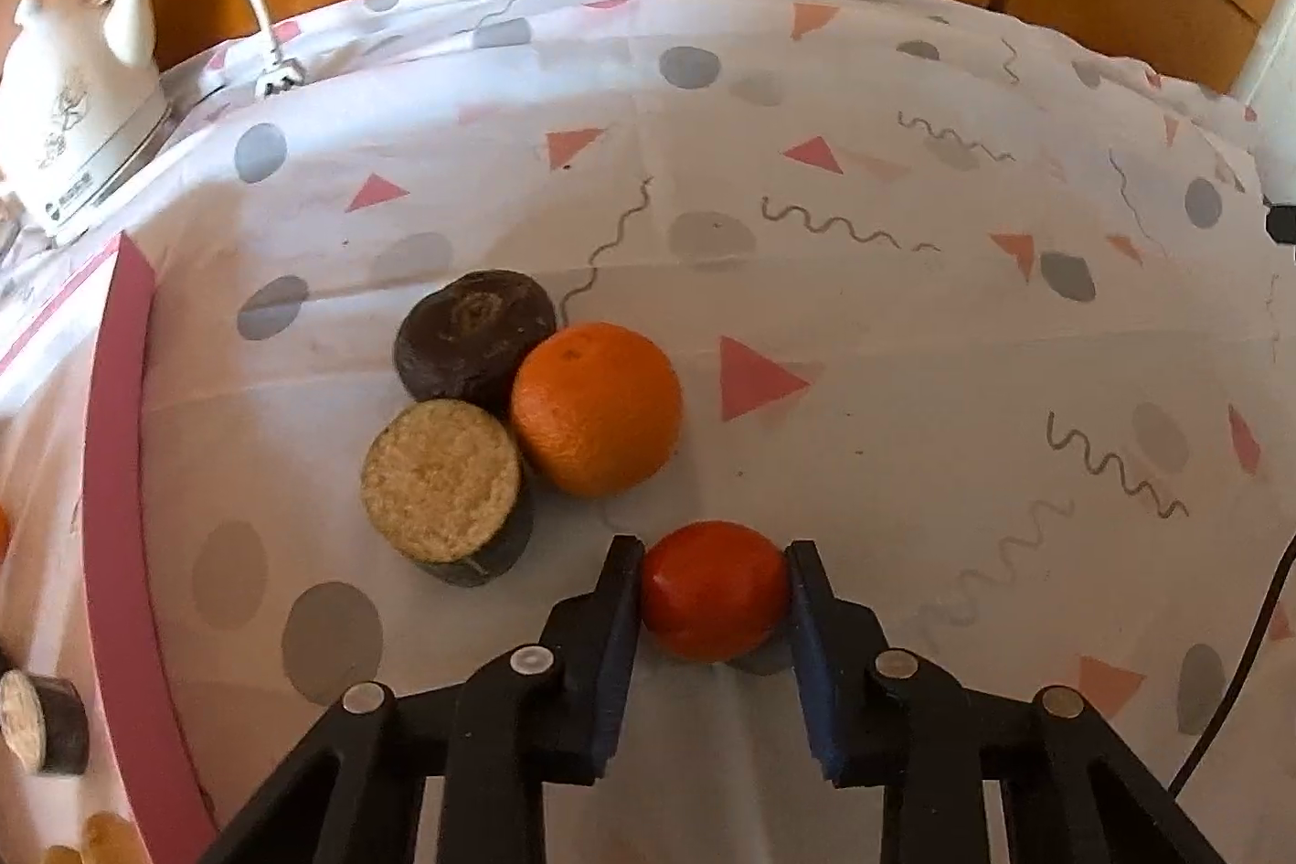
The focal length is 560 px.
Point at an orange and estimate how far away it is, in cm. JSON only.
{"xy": [595, 395], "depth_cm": 11.4}
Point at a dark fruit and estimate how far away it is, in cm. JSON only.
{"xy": [463, 342], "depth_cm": 12.6}
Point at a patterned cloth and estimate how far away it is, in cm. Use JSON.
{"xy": [986, 329], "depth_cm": 17.6}
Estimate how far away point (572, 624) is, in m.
0.09
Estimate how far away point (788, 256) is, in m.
0.18
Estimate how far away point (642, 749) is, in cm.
10.1
